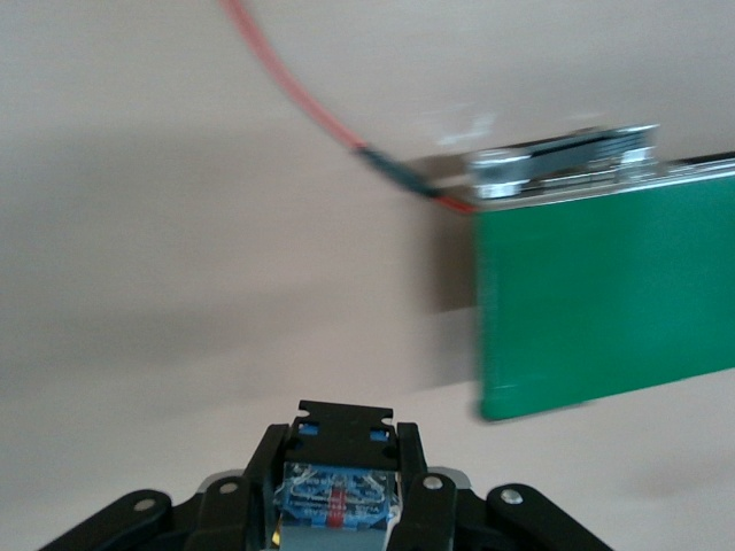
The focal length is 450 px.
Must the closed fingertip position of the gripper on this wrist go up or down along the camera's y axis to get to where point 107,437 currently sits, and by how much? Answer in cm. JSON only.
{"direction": "down", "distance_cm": 5.6}

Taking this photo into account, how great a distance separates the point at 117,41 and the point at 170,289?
0.14m

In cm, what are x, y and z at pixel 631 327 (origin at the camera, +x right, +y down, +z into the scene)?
(16.9, 3.1, 28.7)

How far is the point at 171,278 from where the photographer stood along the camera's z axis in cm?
29.0

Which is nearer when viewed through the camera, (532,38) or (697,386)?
(532,38)

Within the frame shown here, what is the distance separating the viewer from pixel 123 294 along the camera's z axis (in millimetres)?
289

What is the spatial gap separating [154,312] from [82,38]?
0.16m

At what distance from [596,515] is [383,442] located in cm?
48.5

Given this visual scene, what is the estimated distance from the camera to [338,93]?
0.859 feet

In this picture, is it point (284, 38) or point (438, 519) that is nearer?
point (438, 519)

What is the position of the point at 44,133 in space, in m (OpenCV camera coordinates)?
(-0.180, -0.081, 0.243)

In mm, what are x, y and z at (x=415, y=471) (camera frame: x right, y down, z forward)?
(12, 54, 126)

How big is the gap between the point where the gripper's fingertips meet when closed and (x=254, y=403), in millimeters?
200

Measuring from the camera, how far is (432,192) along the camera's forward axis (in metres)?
0.30

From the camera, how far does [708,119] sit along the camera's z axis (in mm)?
313

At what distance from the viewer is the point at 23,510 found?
347mm

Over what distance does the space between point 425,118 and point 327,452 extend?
21.6 centimetres

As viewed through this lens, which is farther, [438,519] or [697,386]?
[697,386]

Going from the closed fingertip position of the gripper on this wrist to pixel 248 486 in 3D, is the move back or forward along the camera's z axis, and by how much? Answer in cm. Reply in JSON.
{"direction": "back", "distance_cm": 4.7}

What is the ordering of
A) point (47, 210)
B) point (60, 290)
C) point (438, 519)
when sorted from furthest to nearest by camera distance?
point (60, 290), point (47, 210), point (438, 519)

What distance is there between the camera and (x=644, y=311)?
0.930ft

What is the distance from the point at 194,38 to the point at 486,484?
1.446ft

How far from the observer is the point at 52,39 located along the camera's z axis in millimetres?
226

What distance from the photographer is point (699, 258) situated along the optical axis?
0.27 m

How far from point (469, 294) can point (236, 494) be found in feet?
0.83

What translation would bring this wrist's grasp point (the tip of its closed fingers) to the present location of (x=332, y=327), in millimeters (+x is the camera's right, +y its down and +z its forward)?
(-18, -28, 164)

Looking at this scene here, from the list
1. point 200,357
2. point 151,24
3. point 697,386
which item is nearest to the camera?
point 151,24
